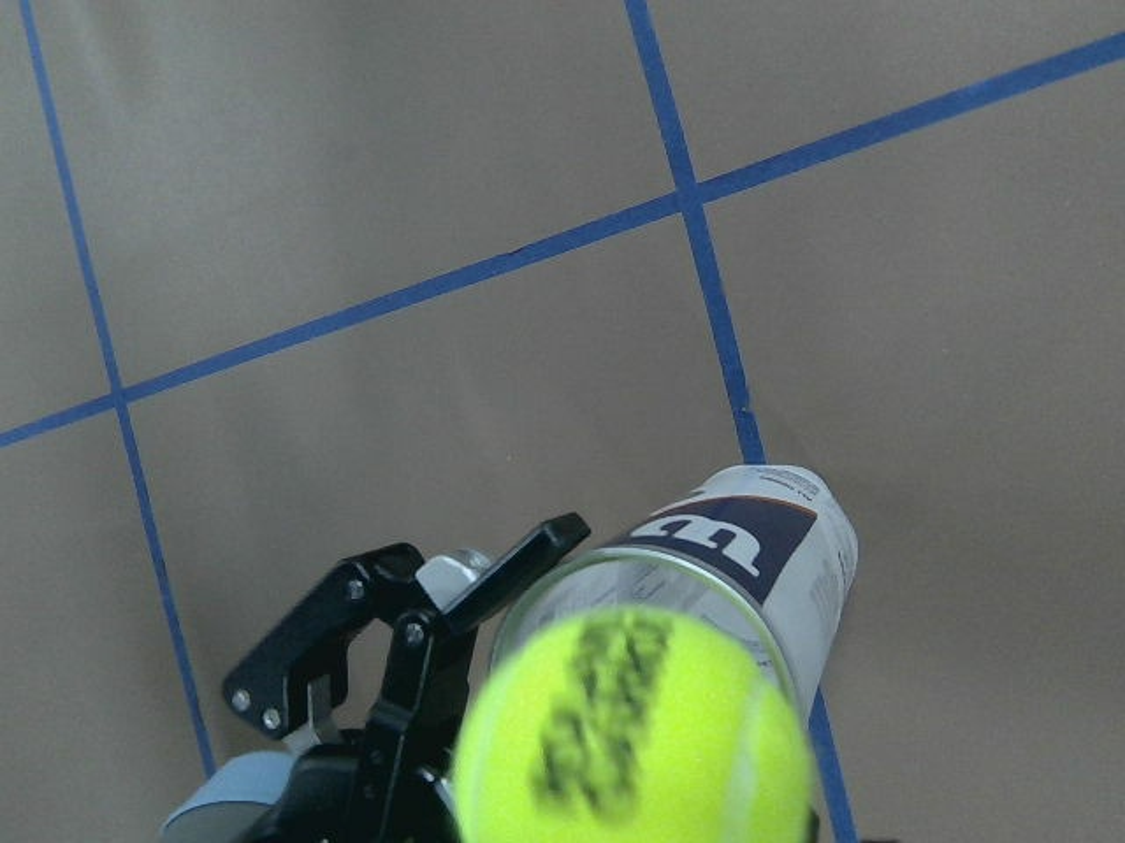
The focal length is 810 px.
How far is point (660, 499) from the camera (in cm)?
39.7
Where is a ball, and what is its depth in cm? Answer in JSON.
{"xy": [630, 727], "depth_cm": 11.4}
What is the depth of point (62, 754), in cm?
58.1
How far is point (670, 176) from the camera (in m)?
0.381
